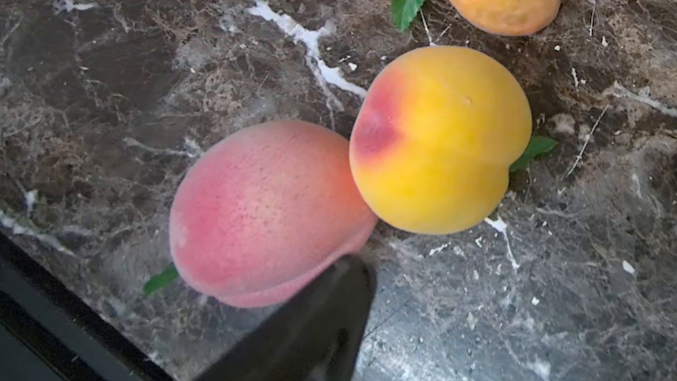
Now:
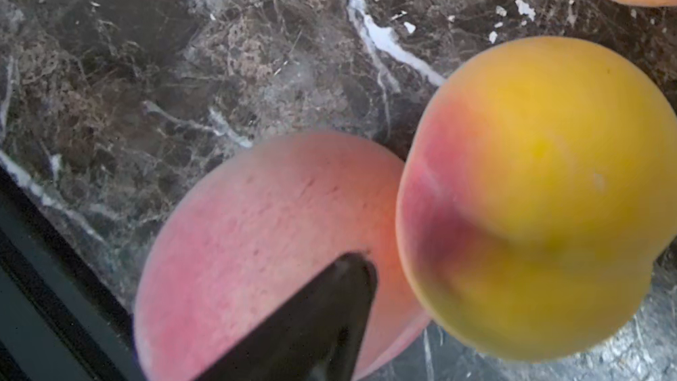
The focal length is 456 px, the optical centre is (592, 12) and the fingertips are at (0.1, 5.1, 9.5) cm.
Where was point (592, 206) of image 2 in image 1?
[472, 120]
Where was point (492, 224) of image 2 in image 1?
[412, 130]
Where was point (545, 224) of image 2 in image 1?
[444, 129]
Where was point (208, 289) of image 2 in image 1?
[230, 189]
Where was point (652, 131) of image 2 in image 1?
[501, 87]
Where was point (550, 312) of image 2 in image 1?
[449, 186]
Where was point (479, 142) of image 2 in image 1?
[404, 87]
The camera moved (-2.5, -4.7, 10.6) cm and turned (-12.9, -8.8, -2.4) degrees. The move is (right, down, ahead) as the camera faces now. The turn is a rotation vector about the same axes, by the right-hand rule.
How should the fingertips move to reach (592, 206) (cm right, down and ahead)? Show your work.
Match in image 1: (472, 120)
Lens distortion: small
Corrected for the turn = (472, 120) rotated by (12.9, 8.8, 2.4) degrees = (545, 10)
Disparity in y = 10 - 206 = -196 px
Pixels from centre = 10 - 12 = -2 px
Depth = (focal length × move down - pixels from centre × move ahead) / disparity = (456 × (-4.7) - (-2) × 10.6) / (-196) = (-2143.2 - (-21.2)) / (-196) = -2122 / (-196) = 10.8 cm
Right of the camera ≈ 0.0 cm
Down from the camera ≈ 4.3 cm
Offset = (right, down, depth) - fingertips = (0.0, 4.3, 10.8) - (0.1, 5.1, 9.5) = (-0.1, -0.8, 1.3) cm
Between the fingers? no
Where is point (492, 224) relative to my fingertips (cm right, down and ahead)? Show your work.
Match in image 1: (412, 130)
Lens distortion: small
Corrected for the turn = (412, 130) rotated by (12.9, 8.8, 2.4) degrees = (491, 16)
Disparity in y = 16 - 224 = -208 px
Pixels from centre = 16 - 12 = 4 px
Depth = (focal length × move down - pixels from centre × move ahead) / disparity = (456 × (-4.7) - 4 × 10.6) / (-208) = (-2143.2 - 42.4) / (-208) = -2185.6 / (-208) = 10.5 cm
Right of the camera ≈ -2.3 cm
Down from the camera ≈ 4.5 cm
Offset = (right, down, depth) - fingertips = (-2.3, 4.5, 10.5) - (0.1, 5.1, 9.5) = (-2.4, -0.6, 1.0) cm
Between the fingers? maybe
